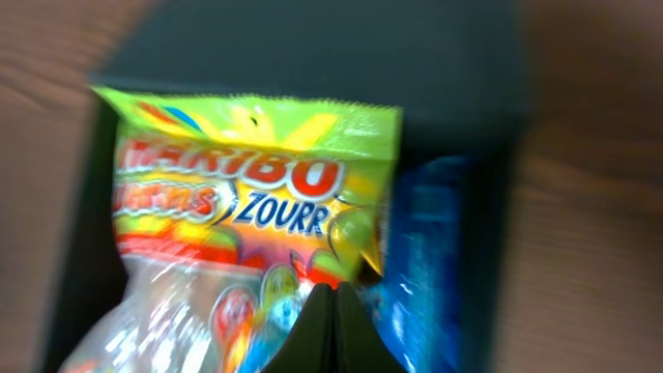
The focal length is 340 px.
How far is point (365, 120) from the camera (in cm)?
14.0
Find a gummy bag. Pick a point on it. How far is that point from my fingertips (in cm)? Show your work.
Where the fingertips would meet: pixel (327, 308), depth: about 9.5 cm
Gummy bag: pixel (254, 174), depth: about 14.0 cm
Ahead = object depth - fingertip depth = 14.0 - 9.5 = 4.5 cm
Right of the fingertips: about -3.1 cm
Down from the fingertips: about -3.9 cm
Distance = sqrt(ahead^2 + right^2 + down^2) = sqrt(4.5^2 + (-3.1)^2 + (-3.9)^2) = 6.7 cm
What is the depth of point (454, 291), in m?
0.16
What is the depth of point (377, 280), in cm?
16.1
